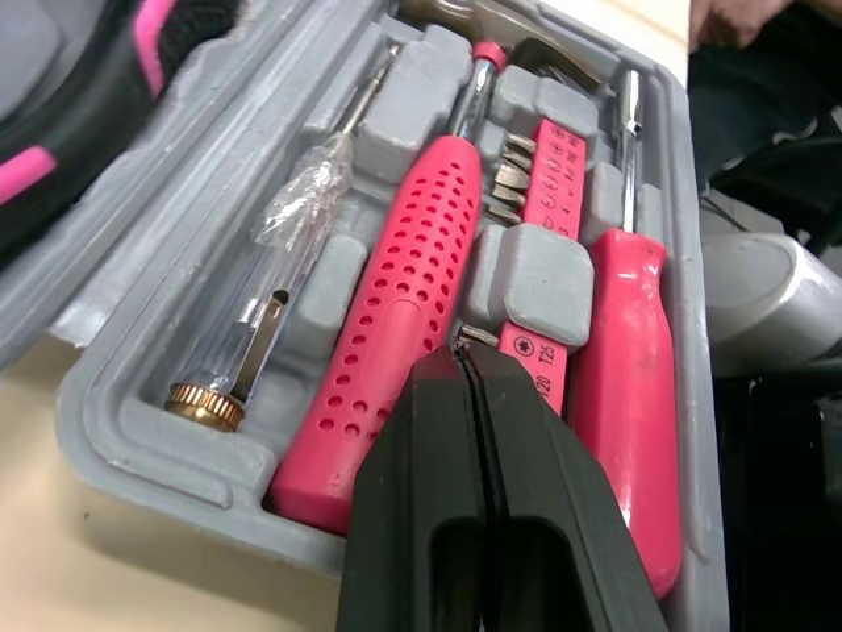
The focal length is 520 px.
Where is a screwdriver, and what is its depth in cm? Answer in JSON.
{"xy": [399, 319], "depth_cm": 10.0}
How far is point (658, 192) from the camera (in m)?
0.15
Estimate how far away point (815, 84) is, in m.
0.85
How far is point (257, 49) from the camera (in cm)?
12.5
